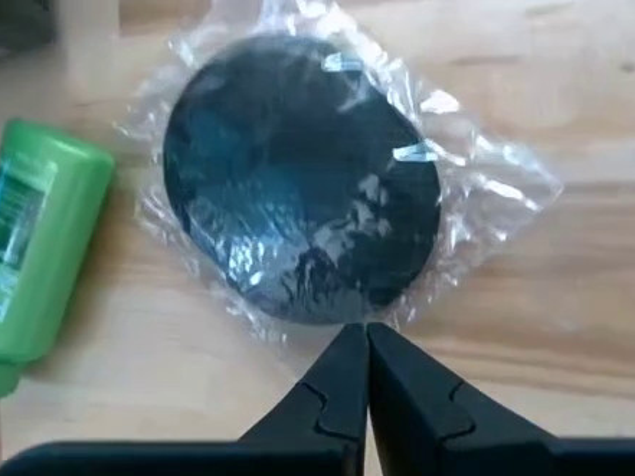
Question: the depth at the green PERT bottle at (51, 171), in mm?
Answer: About 147 millimetres.

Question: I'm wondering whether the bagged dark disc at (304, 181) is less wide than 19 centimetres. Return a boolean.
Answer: True

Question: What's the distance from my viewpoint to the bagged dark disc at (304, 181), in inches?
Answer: About 5.5 inches.

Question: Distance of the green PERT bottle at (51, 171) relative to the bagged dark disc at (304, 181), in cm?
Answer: Just about 8.2 centimetres.

